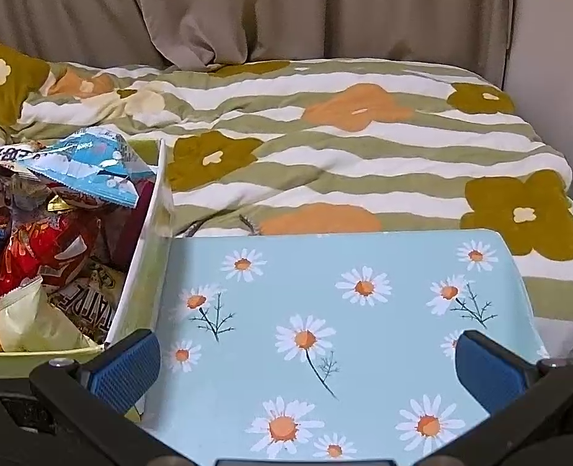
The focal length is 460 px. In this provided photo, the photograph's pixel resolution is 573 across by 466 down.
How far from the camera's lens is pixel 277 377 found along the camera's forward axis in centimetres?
42.4

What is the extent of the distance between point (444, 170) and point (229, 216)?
0.47 m

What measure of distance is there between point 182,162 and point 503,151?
2.455 ft

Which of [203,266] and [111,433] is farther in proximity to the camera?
[203,266]

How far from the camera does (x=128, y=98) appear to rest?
3.908ft

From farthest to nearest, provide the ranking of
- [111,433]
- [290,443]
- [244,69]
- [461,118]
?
[244,69], [461,118], [290,443], [111,433]

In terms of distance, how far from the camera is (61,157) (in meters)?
0.36

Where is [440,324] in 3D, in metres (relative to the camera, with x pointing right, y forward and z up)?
(0.159, 0.454, -0.095)

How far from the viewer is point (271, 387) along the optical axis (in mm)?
415

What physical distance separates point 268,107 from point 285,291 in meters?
0.80

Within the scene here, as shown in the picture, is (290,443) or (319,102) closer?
(290,443)

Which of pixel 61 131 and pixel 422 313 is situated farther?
pixel 61 131

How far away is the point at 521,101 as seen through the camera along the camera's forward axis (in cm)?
135.4

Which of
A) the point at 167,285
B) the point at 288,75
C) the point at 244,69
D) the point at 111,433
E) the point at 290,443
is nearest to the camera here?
the point at 111,433

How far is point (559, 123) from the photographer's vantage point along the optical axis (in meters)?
1.13

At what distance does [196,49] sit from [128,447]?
4.895 feet

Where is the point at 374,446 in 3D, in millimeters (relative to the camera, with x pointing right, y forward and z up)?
(74, 362, -183)

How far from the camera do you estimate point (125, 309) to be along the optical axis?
36.4cm

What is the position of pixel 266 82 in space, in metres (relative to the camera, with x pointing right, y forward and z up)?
(-0.056, 1.225, 0.412)

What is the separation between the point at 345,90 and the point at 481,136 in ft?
1.26

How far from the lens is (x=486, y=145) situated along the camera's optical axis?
101.4cm

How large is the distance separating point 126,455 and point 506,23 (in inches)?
65.22

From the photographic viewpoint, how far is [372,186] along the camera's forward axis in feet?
3.07
